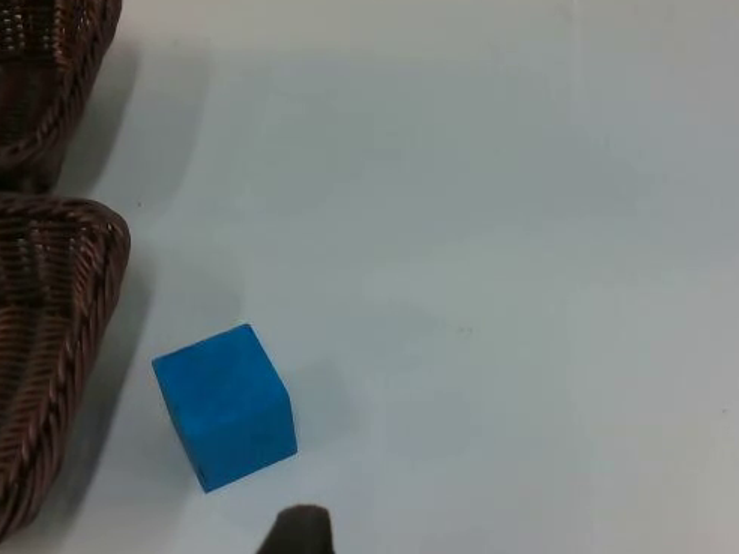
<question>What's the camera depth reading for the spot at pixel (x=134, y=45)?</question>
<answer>Close to 676 mm.</answer>
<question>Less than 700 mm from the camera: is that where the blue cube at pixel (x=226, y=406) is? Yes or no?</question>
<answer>Yes</answer>
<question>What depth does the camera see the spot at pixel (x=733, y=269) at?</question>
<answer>It's 522 mm away.</answer>
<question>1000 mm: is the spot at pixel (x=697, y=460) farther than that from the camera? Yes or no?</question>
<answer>No</answer>
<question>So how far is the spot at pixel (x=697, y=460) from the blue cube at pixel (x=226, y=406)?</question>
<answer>226 mm or so.</answer>
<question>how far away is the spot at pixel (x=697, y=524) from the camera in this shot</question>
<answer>Depth: 416 mm.</answer>
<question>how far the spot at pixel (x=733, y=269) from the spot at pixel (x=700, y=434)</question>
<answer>They're about 118 mm apart.</answer>
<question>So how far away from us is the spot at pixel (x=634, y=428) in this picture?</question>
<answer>Looks like 451 mm.</answer>
